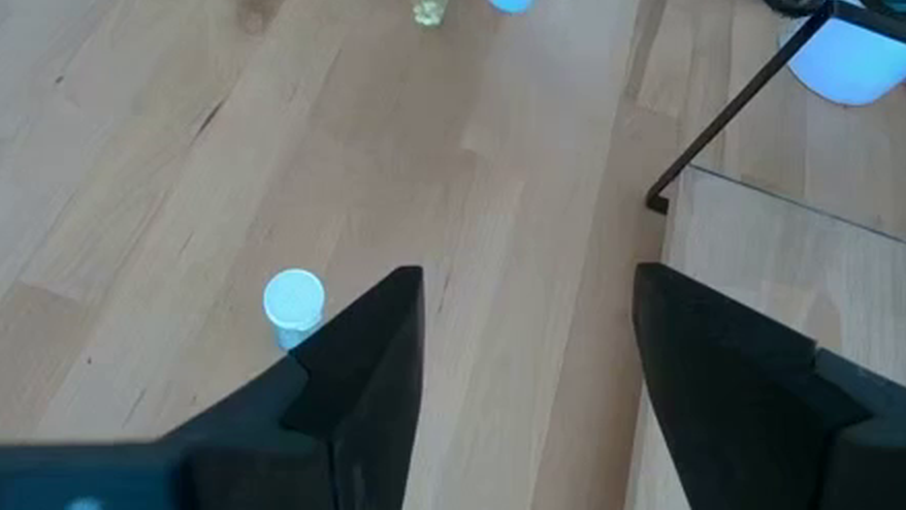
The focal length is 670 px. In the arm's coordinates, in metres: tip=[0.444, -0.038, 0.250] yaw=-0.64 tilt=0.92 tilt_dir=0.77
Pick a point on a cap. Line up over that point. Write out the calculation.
Cap: at (296, 292)
Going straight down, the gripper lands at: (389, 488)
Offset right in the picture ≈ -0.053 m
Offset up in the picture ≈ 0.073 m
Picture right, in the arm's axes = (cos(yaw), sin(yaw)) = (cos(-0.64), sin(-0.64)) = (0.802, -0.597)
Picture up, in the arm's axes = (-sin(yaw), cos(yaw)) = (0.597, 0.802)
Move = offset right × picture right + offset up × picture up = -0.053 × (0.802, -0.597) + 0.073 × (0.597, 0.802) = (0.001, 0.090) m
Target = tip + move = (0.444, -0.038) + (0.001, 0.090) = (0.445, 0.052) m
Distance to move = √(0.001² + 0.090²) = 0.090 m
Lined up already (within 0.02 m)? 0.090 ≥ 0.02, so no
